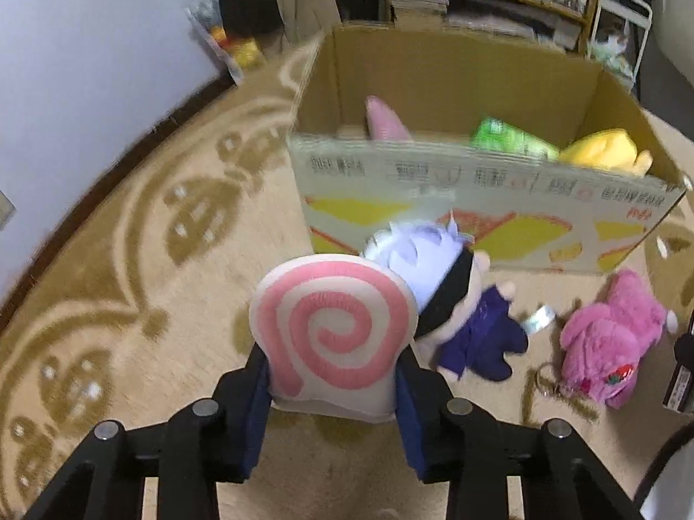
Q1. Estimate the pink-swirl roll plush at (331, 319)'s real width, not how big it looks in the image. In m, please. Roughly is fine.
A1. ~0.05 metres

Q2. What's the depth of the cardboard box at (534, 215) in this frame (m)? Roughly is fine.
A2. ~0.17 metres

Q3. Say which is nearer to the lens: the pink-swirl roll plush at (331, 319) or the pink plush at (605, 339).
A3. the pink-swirl roll plush

